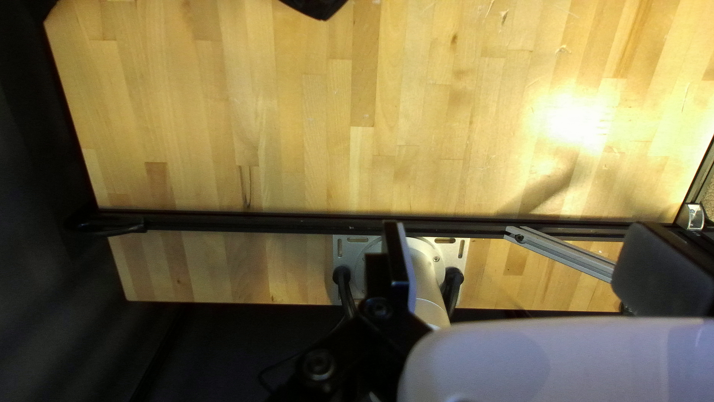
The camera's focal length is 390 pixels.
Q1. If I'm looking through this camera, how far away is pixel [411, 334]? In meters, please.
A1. 0.098 meters

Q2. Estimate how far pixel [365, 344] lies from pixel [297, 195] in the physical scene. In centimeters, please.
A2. 41.9 centimeters

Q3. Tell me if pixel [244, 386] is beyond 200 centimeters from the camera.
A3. no

